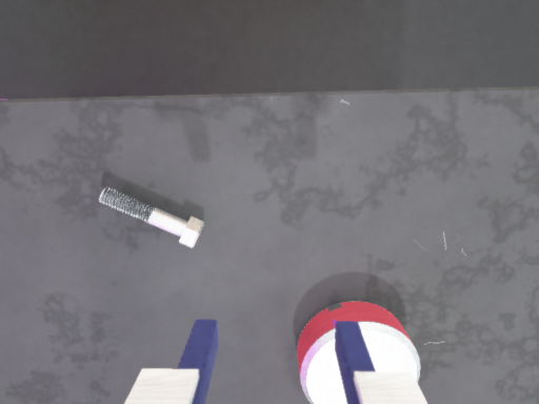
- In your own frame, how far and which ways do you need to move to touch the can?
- 6.9 cm to the right / 4.7 cm down / 6.3 cm forward
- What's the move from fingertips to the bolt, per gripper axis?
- 8.1 cm to the left / 3.3 cm up / 7.9 cm forward
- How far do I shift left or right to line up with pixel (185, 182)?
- 6.3 cm to the left
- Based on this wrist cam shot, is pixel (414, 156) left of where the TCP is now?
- No
